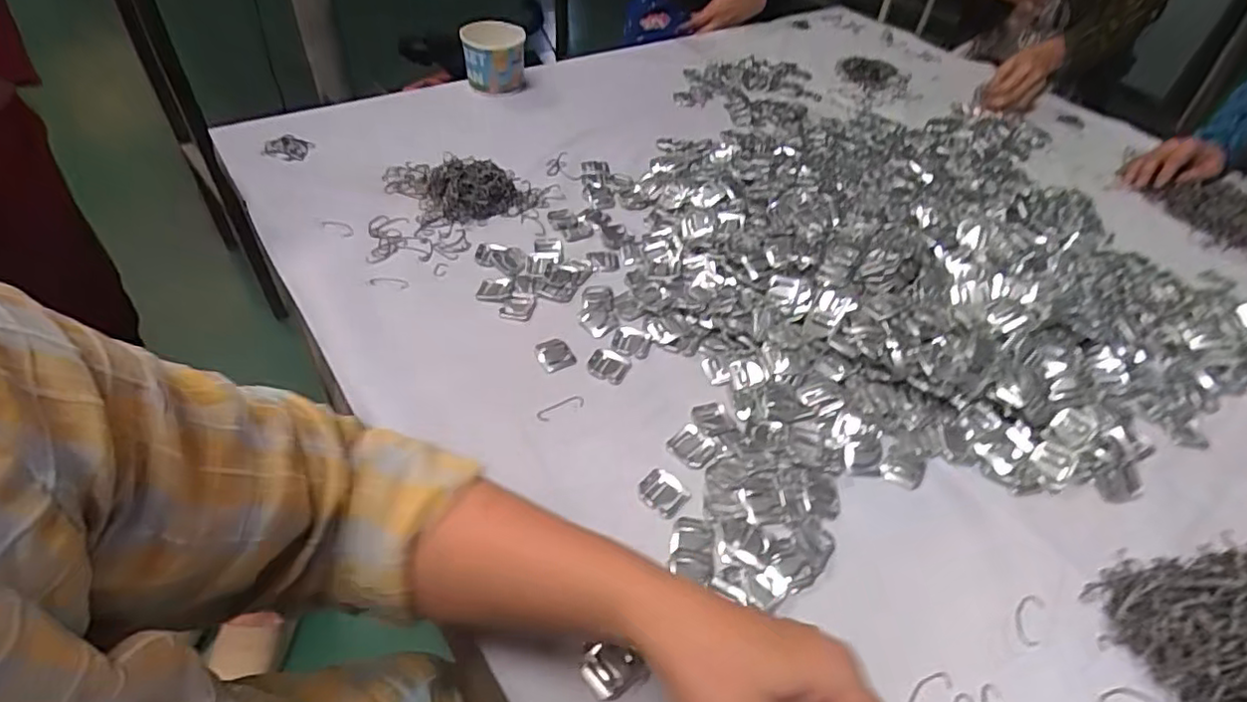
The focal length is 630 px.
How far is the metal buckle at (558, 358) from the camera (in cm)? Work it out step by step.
Edges: (537, 362), (570, 348)
True span ≈ 3.2 cm
Apparent span = √((570 - 537)² + (362 - 348)²) = 36 px
Distance = focal length · true span / apparent span = 630 · 3.2 / 36 = 56.0 cm
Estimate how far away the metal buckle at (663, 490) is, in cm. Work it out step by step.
Edges: (644, 477), (681, 508)
True span ≈ 3.7 cm
Apparent span = √((681 - 644)² + (508 - 477)²) = 48 px
Distance = focal length · true span / apparent span = 630 · 3.7 / 48 = 48.6 cm
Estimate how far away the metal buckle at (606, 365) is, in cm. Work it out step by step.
Edges: (590, 356), (625, 376)
True span ≈ 3.6 cm
Apparent span = √((625 - 590)² + (376 - 356)²) = 40 px
Distance = focal length · true span / apparent span = 630 · 3.6 / 40 = 56.7 cm
